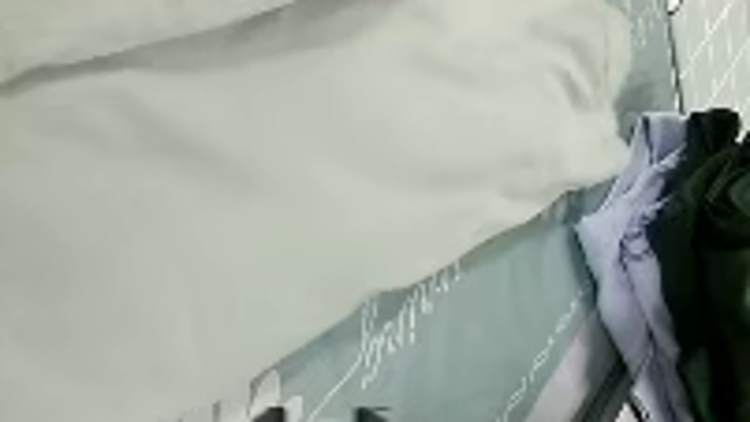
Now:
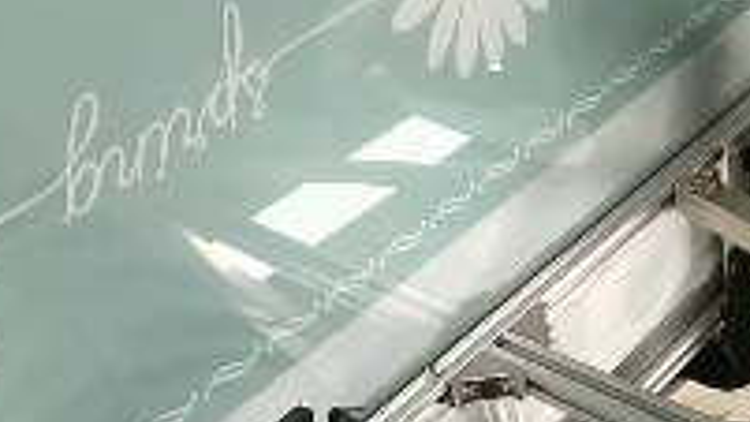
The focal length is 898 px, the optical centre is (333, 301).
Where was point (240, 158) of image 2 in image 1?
out of view
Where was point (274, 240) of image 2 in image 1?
out of view
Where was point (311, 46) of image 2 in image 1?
out of view
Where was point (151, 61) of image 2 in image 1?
out of view
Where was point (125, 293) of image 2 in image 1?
out of view
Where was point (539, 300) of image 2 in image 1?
out of view
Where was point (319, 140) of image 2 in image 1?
out of view
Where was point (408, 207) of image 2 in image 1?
out of view
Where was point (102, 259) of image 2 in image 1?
out of view
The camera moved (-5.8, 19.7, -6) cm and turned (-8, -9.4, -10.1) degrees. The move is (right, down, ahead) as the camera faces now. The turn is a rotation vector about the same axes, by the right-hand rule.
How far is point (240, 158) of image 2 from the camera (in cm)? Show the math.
Same point in image 1: out of view, so can't triangulate
Depth ≈ 35.6 cm
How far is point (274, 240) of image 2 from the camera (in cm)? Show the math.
Same point in image 1: out of view, so can't triangulate
Depth ≈ 38.0 cm
